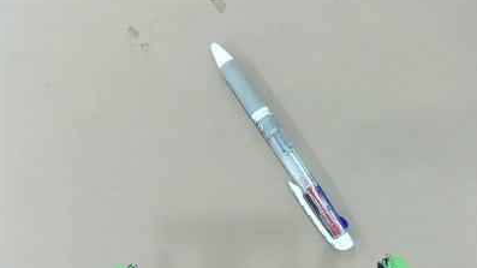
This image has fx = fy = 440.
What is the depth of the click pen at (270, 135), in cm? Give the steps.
Real span ~ 14.0 cm
Opposite edges: (210, 47), (348, 249)
Apparent span = sqrt((348 - 210)**2 + (249 - 47)**2) = 245 px
Distance from the camera = focal length * real span / apparent span = 440 * 14.0 / 245 = 25.1 cm
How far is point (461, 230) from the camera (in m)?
0.23
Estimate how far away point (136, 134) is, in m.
0.26
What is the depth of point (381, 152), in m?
0.24
